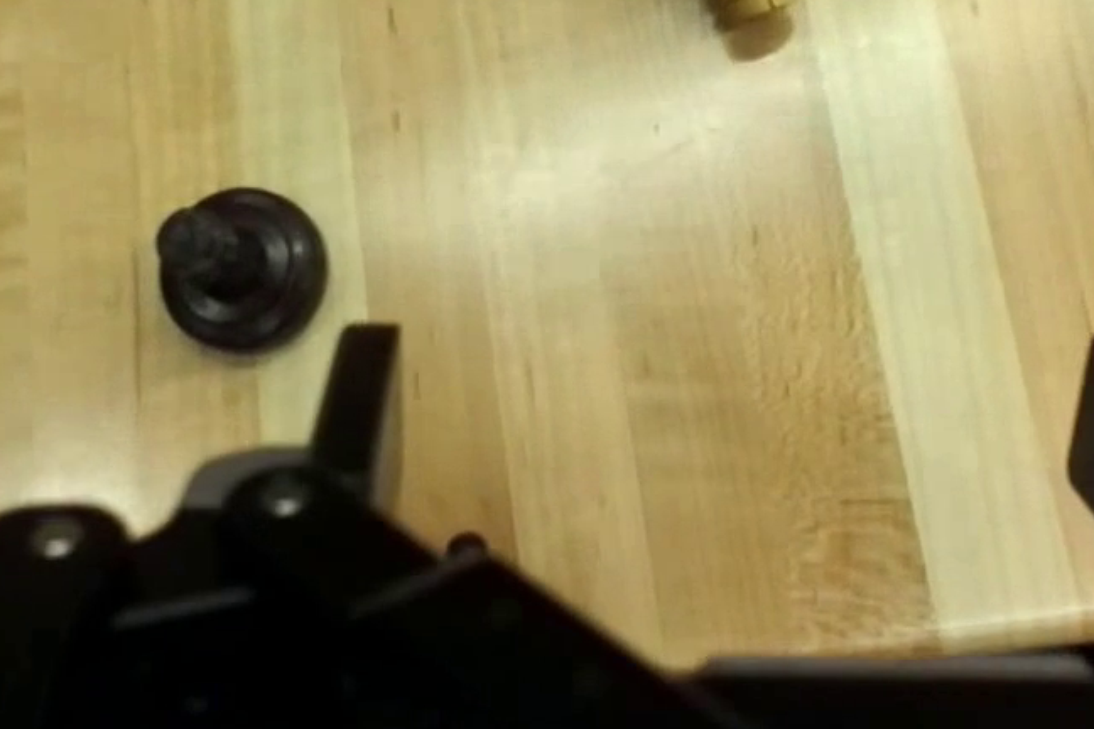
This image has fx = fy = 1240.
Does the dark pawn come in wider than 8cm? No.
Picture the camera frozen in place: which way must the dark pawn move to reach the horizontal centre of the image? Right.
